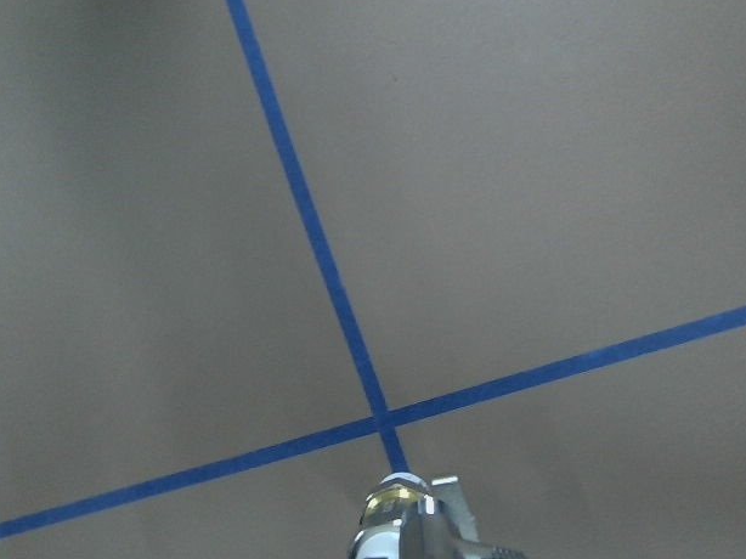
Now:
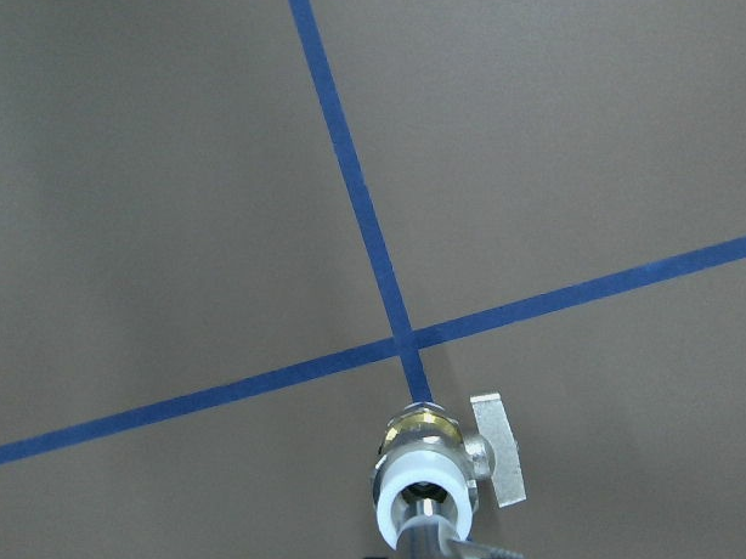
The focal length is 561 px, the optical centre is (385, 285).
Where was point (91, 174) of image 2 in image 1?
[114, 278]
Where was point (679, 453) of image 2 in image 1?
[627, 517]
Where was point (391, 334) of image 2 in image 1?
[371, 414]
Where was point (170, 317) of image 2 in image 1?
[183, 400]
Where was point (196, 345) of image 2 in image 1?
[205, 424]
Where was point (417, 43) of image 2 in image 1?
[387, 164]
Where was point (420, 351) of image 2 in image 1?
[397, 428]
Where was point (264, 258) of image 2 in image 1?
[261, 349]
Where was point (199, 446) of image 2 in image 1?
[210, 511]
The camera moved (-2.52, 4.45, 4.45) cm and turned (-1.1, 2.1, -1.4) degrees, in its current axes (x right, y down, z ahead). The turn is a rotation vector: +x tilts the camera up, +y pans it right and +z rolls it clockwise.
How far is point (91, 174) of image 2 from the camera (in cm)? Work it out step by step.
Match in image 1: (114, 278)
Lens distortion: small
With the camera's turn undone = (114, 278) rotated by (1.1, -2.1, 1.4) degrees = (88, 260)
Shift in y = 260 - 174 = 86 px
Pixels from centre = 260 - 285 = -25 px
Depth = (focal length · move down - pixels from centre · move ahead) / shift = (561 · 4.45 - (-25) · 4.45) / 86 = (2496.45 - (-111.25)) / 86 = 2607.7 / 86 = 30.3 cm
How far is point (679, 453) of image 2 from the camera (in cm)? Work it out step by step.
Match in image 1: (627, 517)
Lens distortion: small
With the camera's turn undone = (627, 517) rotated by (1.1, -2.1, 1.4) degrees = (596, 507)
Shift in x = 596 - 679 = -83 px
Pixels from centre = 596 - 385 = 211 px
Depth = (focal length · move right - pixels from centre · move ahead) / shift = (561 · (-2.52) - 211 · 4.45) / (-83) = (-1413.72 - 938.95) / (-83) = -2352.67 / (-83) = 28.3 cm
